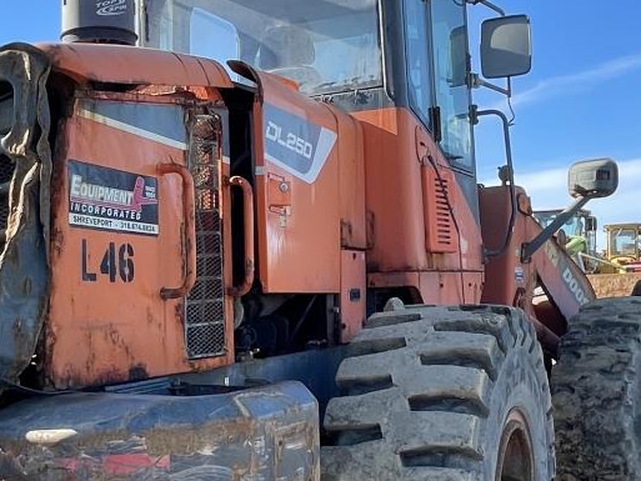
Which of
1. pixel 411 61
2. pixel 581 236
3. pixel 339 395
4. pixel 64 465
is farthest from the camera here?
pixel 581 236

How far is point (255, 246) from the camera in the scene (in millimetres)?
3284

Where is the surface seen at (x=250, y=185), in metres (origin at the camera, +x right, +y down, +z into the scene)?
(-0.25, -0.19, 3.29)

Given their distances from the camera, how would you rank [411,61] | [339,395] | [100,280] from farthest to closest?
1. [411,61]
2. [339,395]
3. [100,280]

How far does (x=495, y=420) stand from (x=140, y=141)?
5.18ft

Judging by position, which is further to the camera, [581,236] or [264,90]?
[581,236]

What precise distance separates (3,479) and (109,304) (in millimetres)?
660

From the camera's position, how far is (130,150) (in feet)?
9.38

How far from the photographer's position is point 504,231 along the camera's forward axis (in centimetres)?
567

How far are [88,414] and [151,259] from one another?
2.28ft

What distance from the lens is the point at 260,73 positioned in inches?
136

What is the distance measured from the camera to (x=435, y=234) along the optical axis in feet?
14.8

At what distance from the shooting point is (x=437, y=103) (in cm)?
475

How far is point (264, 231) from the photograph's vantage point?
3306 mm

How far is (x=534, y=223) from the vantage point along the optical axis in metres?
6.20

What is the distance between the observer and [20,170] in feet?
8.32

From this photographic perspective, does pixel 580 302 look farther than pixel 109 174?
Yes

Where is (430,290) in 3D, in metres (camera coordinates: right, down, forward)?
(0.53, 0.24, 4.47)

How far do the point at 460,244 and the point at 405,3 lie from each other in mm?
1248

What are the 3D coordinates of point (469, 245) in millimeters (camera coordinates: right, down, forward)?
(800, 32, 5042)

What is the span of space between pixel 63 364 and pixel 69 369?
0.03 m

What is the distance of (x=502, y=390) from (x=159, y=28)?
2.69m

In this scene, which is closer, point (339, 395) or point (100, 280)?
point (100, 280)
